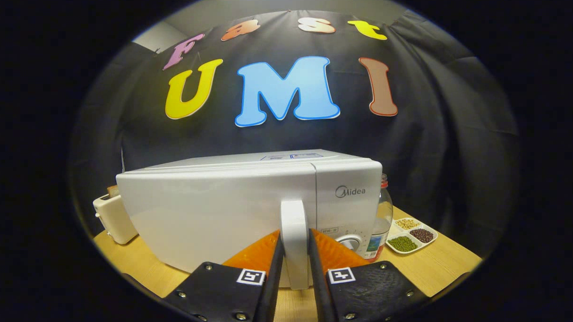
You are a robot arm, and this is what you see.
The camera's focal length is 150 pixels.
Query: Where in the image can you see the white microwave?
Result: (217, 206)
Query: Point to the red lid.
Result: (385, 185)
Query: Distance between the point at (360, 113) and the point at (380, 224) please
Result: 43.6 cm.
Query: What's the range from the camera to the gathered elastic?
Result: I can't tell, because I don't see any gathered elastic.
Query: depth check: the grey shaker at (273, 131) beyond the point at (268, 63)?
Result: I don't see the grey shaker anywhere in the frame.
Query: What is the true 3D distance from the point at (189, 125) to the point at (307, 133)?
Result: 45.9 cm.
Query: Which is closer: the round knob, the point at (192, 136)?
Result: The round knob.
